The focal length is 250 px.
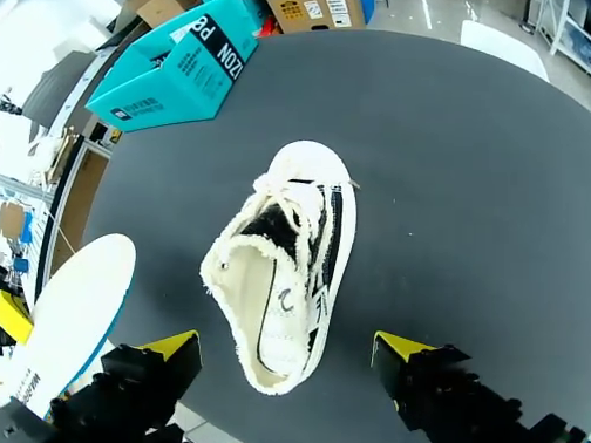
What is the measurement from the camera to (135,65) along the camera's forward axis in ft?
1.53

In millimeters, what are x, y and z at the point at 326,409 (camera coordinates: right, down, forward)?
(37, 203, 210)

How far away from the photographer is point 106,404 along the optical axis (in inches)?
1.47

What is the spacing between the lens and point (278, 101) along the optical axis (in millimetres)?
355

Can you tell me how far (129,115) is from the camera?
409mm

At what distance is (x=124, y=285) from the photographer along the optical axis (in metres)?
0.14

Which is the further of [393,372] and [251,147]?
[251,147]

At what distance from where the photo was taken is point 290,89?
35.6 centimetres

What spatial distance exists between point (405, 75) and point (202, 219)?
374 millimetres

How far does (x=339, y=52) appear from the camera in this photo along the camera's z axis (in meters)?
0.35

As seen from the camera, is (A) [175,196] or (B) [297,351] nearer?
(B) [297,351]

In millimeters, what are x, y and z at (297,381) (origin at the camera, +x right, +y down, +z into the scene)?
(3, 146, 192)

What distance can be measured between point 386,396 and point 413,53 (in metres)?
0.49

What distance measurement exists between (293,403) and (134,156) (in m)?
0.55

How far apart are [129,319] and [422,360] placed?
0.44m

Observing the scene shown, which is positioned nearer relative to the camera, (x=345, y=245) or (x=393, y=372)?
(x=393, y=372)

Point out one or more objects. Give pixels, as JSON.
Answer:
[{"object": "white shoe", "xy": [284, 259]}]

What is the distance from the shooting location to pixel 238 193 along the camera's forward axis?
0.32m
